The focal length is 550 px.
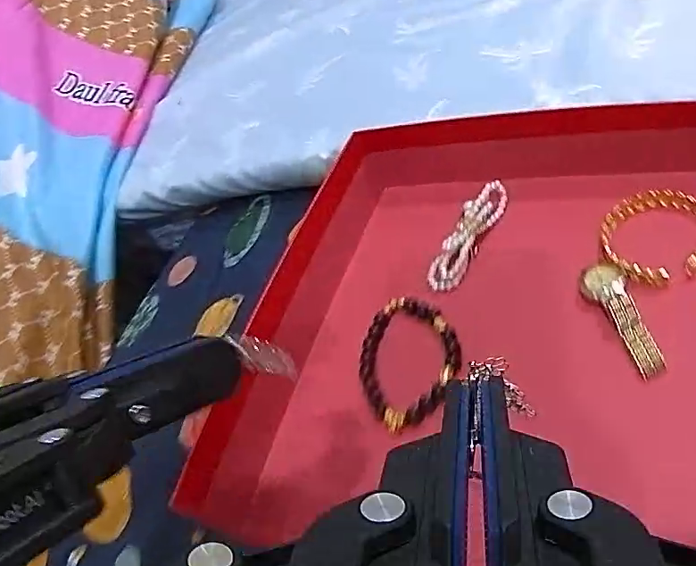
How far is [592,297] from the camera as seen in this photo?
0.239 m

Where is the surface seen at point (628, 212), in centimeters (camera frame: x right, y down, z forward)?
(14.5, -3.7, 26.0)

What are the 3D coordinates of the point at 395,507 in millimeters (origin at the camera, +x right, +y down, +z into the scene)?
(6, 34, 79)

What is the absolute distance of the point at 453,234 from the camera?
300 millimetres

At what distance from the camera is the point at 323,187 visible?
1.045 feet

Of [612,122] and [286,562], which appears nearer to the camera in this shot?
[286,562]

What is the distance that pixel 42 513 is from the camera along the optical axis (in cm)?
8.8

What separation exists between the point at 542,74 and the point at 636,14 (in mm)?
95

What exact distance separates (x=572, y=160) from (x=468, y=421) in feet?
0.751

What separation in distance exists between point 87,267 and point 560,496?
48.1 cm

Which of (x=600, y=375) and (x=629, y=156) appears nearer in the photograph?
(x=600, y=375)

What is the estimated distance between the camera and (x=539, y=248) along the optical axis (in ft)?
0.912

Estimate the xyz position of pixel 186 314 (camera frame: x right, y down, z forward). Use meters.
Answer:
(-0.120, 0.023, 0.398)

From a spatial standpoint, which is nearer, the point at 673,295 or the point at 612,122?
the point at 673,295

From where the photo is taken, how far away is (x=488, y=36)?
37.1cm

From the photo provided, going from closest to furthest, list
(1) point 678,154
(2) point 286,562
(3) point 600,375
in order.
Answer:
(2) point 286,562
(3) point 600,375
(1) point 678,154

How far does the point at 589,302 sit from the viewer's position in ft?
0.801

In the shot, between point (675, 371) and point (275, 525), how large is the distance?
199 mm

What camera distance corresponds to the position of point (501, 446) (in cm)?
9.4

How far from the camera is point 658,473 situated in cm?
18.2

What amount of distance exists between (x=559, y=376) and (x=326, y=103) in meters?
0.277

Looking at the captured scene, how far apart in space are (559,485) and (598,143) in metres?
0.239

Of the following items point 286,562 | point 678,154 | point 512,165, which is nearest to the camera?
point 286,562
